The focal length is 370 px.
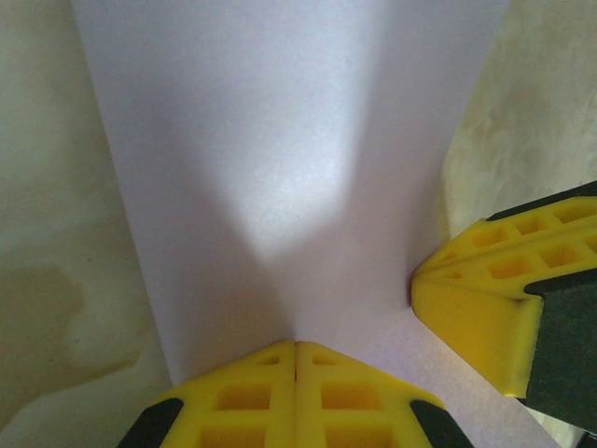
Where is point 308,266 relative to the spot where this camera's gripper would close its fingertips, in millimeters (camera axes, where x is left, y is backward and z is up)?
(-3, 0, 24)

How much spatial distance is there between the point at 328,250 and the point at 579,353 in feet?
0.213

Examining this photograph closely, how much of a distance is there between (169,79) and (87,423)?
65mm

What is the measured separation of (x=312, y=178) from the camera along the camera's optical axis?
0.090m

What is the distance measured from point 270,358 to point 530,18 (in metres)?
0.164

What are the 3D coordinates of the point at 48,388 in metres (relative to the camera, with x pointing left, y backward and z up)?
(0.042, -0.063, -0.028)

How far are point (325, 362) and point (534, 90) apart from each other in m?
0.153

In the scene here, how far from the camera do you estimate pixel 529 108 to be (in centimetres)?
15.7

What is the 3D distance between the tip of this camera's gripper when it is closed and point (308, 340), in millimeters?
7

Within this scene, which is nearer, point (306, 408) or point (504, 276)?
point (306, 408)

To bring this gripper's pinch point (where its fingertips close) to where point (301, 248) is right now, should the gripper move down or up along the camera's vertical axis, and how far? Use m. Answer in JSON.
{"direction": "up", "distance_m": 0.029}

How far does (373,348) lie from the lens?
116 mm

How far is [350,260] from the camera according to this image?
0.337ft

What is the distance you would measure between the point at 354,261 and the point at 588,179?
0.199 meters

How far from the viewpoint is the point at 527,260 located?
9.9 cm

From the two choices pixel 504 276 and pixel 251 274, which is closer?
pixel 251 274

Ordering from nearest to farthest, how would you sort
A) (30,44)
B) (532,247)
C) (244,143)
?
(30,44) → (244,143) → (532,247)

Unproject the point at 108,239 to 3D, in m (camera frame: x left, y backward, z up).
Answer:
(0.033, -0.065, -0.002)

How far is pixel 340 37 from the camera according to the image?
3.47 inches

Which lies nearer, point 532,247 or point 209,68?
point 209,68

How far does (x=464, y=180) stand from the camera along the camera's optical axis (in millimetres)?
133

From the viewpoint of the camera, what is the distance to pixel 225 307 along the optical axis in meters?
0.081

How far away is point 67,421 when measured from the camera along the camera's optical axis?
66mm

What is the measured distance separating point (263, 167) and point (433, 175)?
0.218 ft

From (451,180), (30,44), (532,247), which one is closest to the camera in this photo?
(30,44)

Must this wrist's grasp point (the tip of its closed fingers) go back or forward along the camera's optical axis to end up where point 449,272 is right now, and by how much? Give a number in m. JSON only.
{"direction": "forward", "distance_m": 0.017}

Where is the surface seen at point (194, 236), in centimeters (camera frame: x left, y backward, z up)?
(2.0, -7.4, -0.2)
